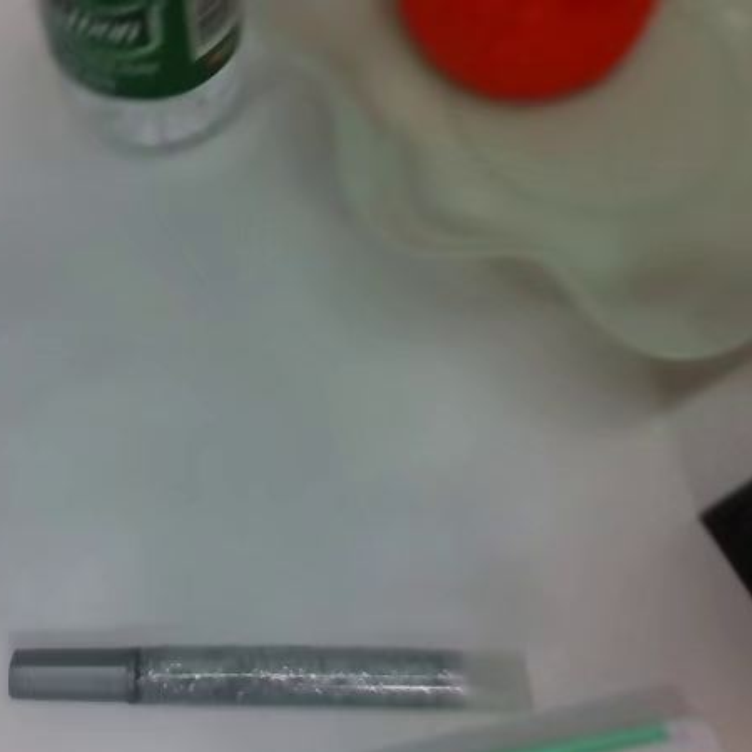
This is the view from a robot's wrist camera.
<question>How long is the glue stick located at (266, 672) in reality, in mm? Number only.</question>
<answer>133</answer>
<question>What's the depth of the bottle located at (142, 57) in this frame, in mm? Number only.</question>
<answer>279</answer>
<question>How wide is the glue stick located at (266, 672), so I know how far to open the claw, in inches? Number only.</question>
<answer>0.6</answer>
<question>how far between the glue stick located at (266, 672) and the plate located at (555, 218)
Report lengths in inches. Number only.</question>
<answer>6.4</answer>
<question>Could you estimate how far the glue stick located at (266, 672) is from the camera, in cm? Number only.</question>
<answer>25.5</answer>
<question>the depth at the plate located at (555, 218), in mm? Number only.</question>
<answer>309</answer>
